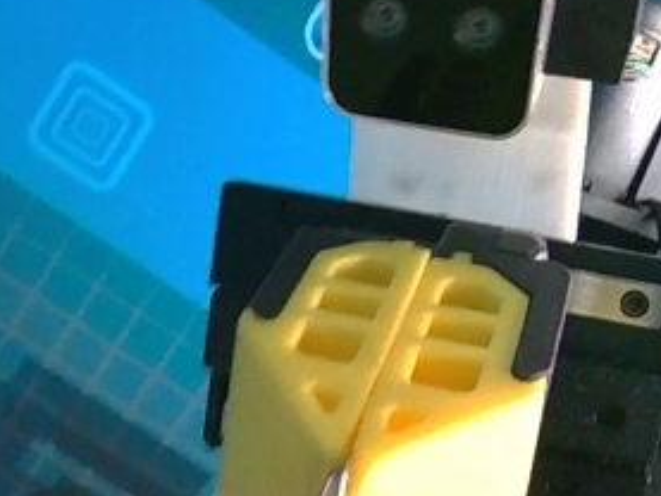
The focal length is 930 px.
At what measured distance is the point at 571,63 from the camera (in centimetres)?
18.7

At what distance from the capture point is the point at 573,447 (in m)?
0.19

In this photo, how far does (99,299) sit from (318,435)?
24.18 inches

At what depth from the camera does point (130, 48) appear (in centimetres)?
69.1

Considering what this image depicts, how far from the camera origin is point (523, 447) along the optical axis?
0.448 feet

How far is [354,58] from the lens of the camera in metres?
0.19

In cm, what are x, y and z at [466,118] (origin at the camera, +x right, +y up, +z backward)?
(2.7, 2.5, -18.7)

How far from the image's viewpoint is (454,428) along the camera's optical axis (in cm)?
12.9

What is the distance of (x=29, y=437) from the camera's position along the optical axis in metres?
0.73

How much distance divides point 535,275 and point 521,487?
4.5 centimetres

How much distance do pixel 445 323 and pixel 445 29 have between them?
59 millimetres

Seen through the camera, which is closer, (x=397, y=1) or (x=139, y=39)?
(x=397, y=1)

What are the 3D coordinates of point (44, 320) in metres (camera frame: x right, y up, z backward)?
(-0.222, -0.057, -0.717)

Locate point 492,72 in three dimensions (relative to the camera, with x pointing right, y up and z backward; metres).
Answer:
(0.031, 0.033, -0.182)

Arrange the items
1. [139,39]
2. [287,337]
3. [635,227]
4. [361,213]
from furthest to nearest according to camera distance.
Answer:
1. [139,39]
2. [635,227]
3. [361,213]
4. [287,337]

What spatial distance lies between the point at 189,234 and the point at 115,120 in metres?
0.10

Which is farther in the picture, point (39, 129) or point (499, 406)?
point (39, 129)

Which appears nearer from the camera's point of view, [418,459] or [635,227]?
[418,459]

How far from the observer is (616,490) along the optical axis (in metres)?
0.19

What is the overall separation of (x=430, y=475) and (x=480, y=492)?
10mm

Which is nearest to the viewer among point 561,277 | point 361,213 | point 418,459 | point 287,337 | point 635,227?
point 418,459

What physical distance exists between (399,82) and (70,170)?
0.56 meters

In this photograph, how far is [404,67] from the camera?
0.608 ft
